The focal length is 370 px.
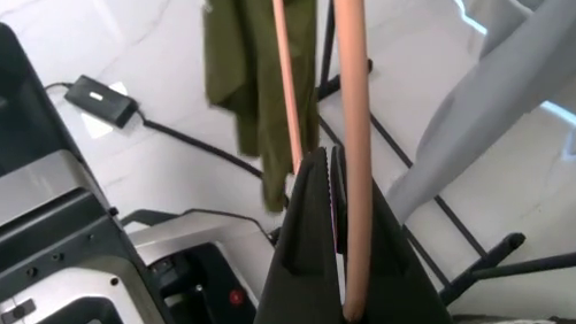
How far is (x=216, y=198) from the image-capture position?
3.664 ft

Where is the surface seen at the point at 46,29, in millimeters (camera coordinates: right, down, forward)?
(-851, -468, 1326)

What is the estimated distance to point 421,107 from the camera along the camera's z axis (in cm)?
123.6

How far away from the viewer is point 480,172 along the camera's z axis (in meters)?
1.14

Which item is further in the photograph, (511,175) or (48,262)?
(511,175)

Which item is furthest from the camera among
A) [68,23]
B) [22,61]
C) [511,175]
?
[68,23]

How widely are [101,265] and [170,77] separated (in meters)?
1.02

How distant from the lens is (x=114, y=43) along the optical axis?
132.0 centimetres

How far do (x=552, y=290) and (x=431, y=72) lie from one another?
770 millimetres

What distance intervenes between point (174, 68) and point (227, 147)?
0.36m

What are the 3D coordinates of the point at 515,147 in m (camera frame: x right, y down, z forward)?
(0.739, -0.047, 1.178)

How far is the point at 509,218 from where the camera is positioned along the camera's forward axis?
1.08 m

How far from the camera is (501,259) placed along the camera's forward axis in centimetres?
101.7

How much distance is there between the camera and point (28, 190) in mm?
368

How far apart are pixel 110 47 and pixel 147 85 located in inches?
8.37

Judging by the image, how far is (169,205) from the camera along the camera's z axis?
3.623ft

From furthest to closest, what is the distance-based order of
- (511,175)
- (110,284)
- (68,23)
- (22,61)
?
(68,23)
(511,175)
(22,61)
(110,284)

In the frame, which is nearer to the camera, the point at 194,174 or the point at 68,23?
the point at 194,174

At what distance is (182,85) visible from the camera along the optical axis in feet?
4.15

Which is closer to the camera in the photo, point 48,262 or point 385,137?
point 48,262

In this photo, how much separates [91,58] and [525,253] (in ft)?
4.98

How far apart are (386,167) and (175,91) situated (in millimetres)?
738

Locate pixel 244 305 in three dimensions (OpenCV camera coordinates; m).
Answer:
(-0.093, 0.305, 0.787)
